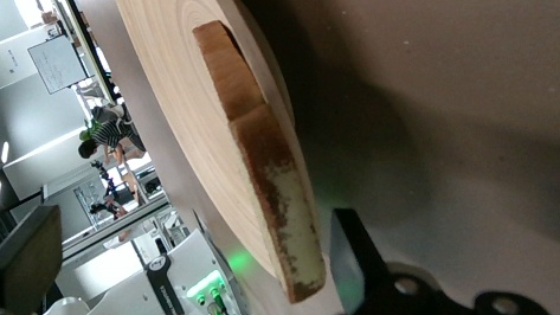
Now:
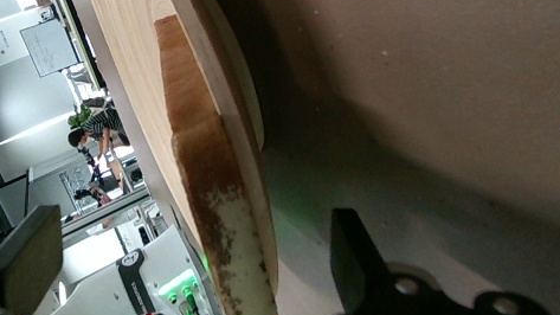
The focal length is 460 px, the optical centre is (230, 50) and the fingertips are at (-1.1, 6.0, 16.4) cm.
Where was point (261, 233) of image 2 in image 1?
[309, 200]
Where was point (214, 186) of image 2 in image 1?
[270, 161]
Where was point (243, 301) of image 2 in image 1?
[298, 258]
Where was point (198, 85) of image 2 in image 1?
[245, 80]
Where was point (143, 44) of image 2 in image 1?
[173, 52]
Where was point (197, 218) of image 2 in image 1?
[257, 189]
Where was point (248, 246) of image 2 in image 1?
[300, 211]
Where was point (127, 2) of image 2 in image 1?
[156, 14]
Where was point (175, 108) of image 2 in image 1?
[228, 100]
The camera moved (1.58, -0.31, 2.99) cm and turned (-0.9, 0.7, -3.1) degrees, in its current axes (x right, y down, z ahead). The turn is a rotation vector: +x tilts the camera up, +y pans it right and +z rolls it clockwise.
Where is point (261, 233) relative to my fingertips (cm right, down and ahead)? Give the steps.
In image 1: (309, 200)
Lens distortion: small
With the camera's turn undone = (309, 200) rotated by (0.9, -0.7, 3.1) degrees = (295, 196)
Disparity in y = 196 - 233 = -37 px
Pixels from centre = 196 - 50 = 146 px
Depth = (focal length · move down - pixels from centre · move ahead) / disparity = (460 · (-0.31) - 146 · 2.99) / (-37) = (-142.6 - 436.54) / (-37) = -579.14 / (-37) = 15.7 cm
Right of the camera = (x - centre x) · depth / focal length = (261 - 230) · 15.7 / 460 = 1.1 cm
Down from the camera = (y - centre y) · depth / focal length = (233 - 50) · 15.7 / 460 = 6.2 cm
From the fingertips = (right, down, depth) - fingertips = (1.1, 6.2, 15.7) - (-1.1, 6.0, 16.4) = (2.2, 0.2, -0.7) cm
If I closed now, would that point be between the fingertips? maybe
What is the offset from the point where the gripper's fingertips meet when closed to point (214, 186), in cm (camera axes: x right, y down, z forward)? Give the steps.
In image 1: (270, 161)
Lens distortion: small
With the camera's turn undone = (270, 161) rotated by (0.9, -0.7, 3.1) degrees = (258, 155)
Disparity in x = 258 - 214 = 44 px
Pixels from centre = 258 - 230 = 28 px
Depth = (focal length · move right - pixels from centre · move ahead) / disparity = (460 · 1.58 - 28 · 2.99) / 44 = (726.8 - 83.72) / 44 = 643.08 / 44 = 14.6 cm
Right of the camera = (x - centre x) · depth / focal length = (214 - 230) · 14.6 / 460 = -0.5 cm
Down from the camera = (y - centre y) · depth / focal length = (186 - 50) · 14.6 / 460 = 4.3 cm
From the fingertips = (right, down, depth) - fingertips = (-0.5, 4.3, 14.6) - (-1.1, 6.0, 16.4) = (0.6, -1.7, -1.8) cm
If I closed now, would that point be between the fingertips? no
